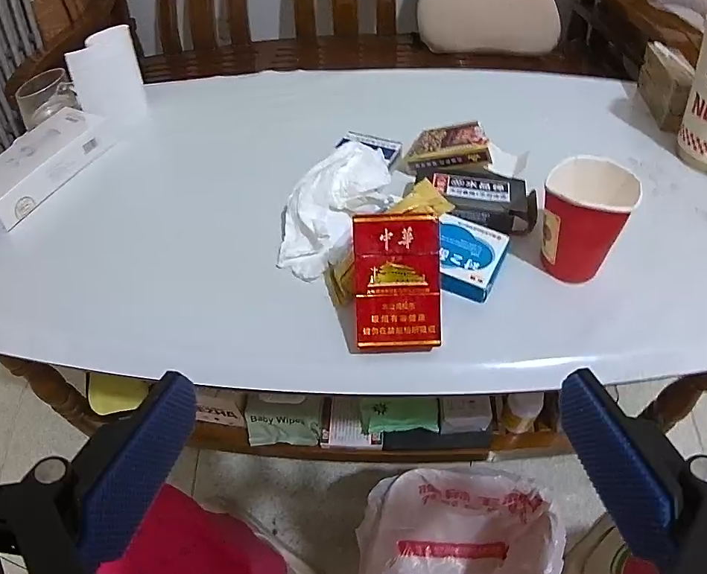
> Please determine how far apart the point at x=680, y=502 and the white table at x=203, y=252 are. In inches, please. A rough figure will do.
15 inches.
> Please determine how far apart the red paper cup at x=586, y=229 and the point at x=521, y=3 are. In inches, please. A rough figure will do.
43 inches.
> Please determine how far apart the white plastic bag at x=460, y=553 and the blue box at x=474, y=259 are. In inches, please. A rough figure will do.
22 inches.
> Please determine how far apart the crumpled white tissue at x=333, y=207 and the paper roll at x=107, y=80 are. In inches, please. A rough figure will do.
15 inches.
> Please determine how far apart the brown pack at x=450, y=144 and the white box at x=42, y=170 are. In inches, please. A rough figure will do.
18 inches.
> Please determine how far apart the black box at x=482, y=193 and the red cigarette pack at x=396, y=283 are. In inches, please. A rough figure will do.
5 inches.
